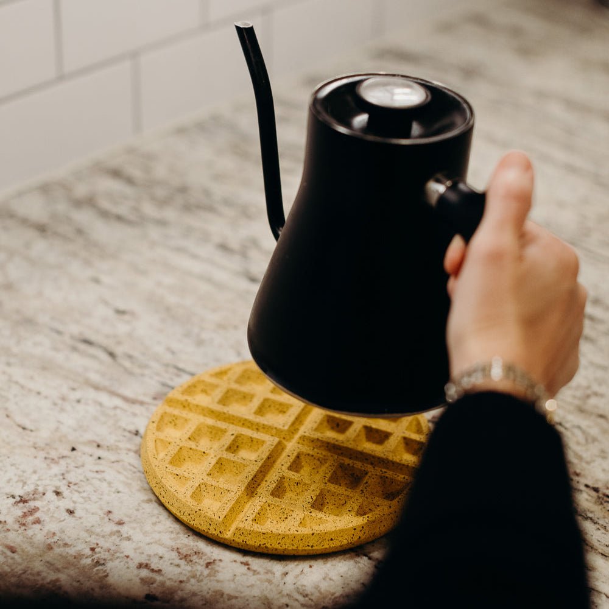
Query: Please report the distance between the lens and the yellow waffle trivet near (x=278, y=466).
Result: roughly 77.7cm
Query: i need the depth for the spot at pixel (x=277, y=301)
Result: roughly 70.9cm
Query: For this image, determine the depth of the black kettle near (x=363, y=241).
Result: roughly 67.1cm
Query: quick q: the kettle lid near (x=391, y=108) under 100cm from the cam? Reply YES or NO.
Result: YES
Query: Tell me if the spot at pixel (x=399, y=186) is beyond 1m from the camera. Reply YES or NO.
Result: NO
